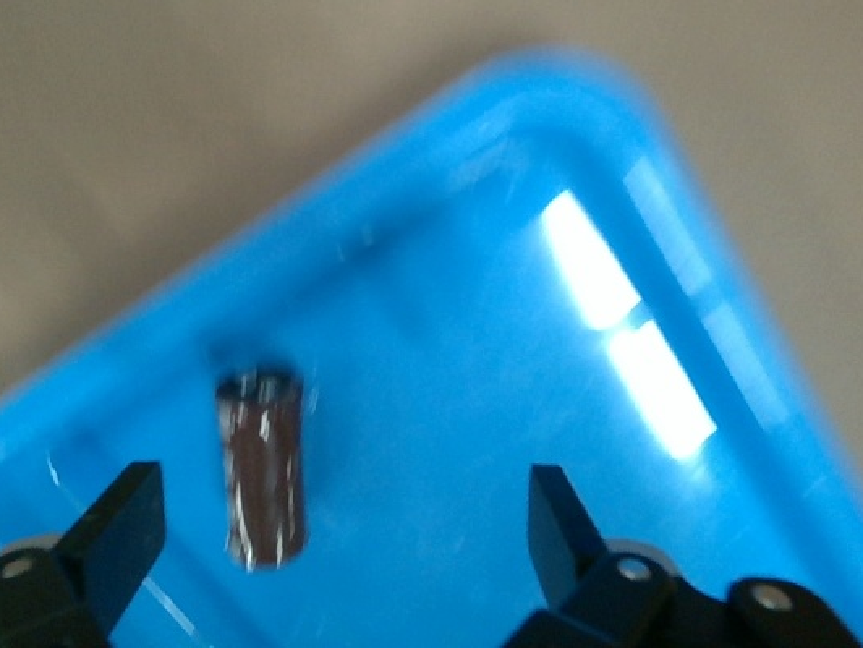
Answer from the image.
The true width of the electrolytic capacitor is 25 mm.
The electrolytic capacitor is at a depth of 201 mm.
